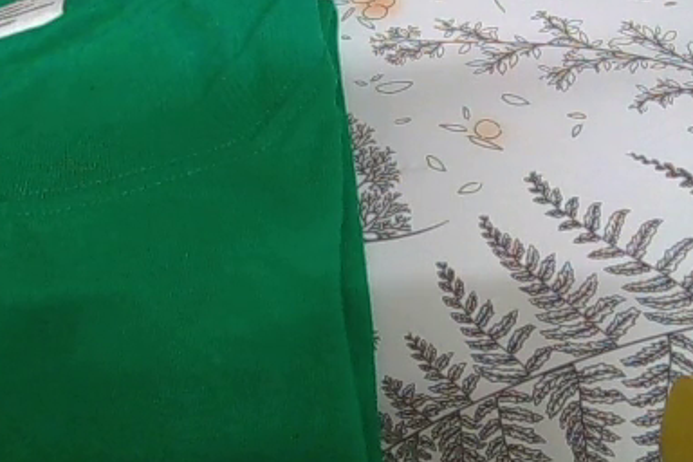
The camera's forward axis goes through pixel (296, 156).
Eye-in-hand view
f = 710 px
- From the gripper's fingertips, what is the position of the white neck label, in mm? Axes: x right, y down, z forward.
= (-77, -77, 112)
